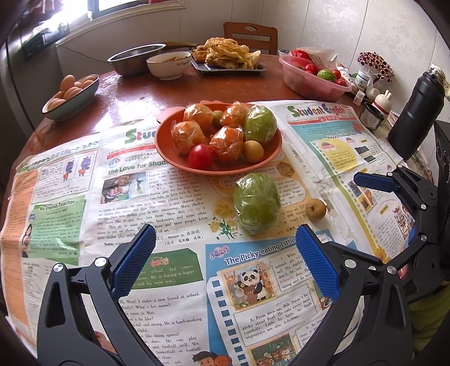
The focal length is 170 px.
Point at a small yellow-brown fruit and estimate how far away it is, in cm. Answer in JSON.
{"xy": [253, 151], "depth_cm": 19.3}
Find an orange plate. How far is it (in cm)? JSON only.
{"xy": [168, 149], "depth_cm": 19.5}
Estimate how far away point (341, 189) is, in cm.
20.1
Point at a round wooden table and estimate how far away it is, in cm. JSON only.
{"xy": [123, 93], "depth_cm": 32.6}
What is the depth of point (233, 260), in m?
0.14
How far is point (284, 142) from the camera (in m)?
0.24
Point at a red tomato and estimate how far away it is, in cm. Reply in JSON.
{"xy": [200, 156], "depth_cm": 17.5}
